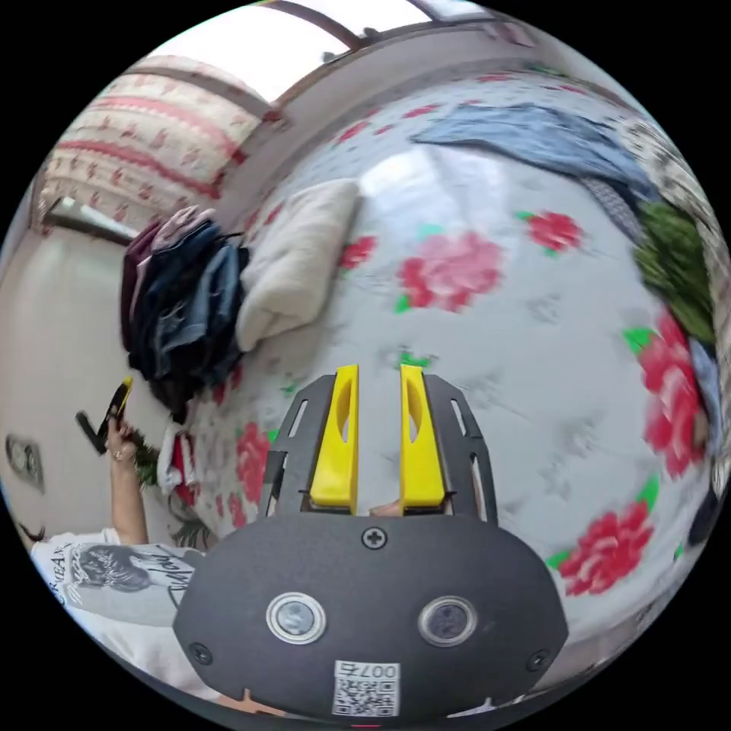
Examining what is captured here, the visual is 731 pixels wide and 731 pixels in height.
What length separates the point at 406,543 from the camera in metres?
0.042
